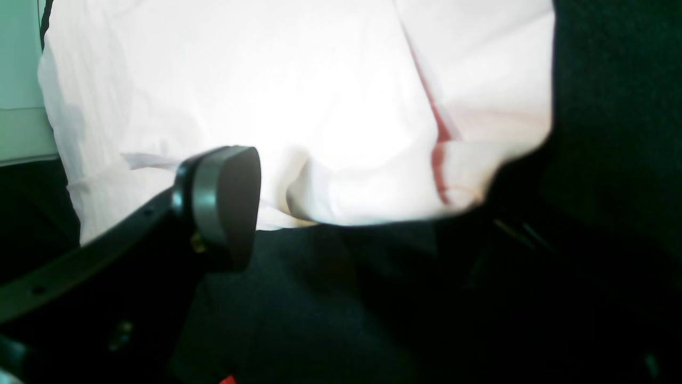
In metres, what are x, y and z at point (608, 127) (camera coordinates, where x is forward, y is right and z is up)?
(0.078, 0.072, 0.018)

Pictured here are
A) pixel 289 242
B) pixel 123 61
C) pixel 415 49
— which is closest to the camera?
pixel 415 49

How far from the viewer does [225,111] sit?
18.2cm

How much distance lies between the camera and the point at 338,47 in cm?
12.4

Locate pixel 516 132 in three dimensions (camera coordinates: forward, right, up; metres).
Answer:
(0.091, 0.054, 0.019)

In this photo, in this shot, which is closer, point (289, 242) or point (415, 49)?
point (415, 49)

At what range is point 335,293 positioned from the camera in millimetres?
158

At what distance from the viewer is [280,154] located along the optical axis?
0.127 meters

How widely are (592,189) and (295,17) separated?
5.22 inches

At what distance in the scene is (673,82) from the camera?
0.069 meters

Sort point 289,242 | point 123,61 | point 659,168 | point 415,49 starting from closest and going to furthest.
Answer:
1. point 659,168
2. point 415,49
3. point 289,242
4. point 123,61

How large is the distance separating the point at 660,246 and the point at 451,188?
0.187 ft

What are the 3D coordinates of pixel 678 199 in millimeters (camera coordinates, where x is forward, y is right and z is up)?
(73, 86, -2)

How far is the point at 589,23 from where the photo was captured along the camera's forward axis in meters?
0.076

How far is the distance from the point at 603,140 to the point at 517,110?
2.3 cm

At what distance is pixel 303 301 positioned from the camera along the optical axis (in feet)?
0.582

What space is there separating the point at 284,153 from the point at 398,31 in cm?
6.5

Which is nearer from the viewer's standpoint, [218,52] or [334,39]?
[334,39]

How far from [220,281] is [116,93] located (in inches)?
8.47

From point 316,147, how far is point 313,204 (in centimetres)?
3.5

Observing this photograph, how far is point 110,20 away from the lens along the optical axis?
25.9 centimetres

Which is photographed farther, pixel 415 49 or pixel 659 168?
pixel 415 49

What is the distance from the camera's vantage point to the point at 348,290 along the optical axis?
0.151 metres
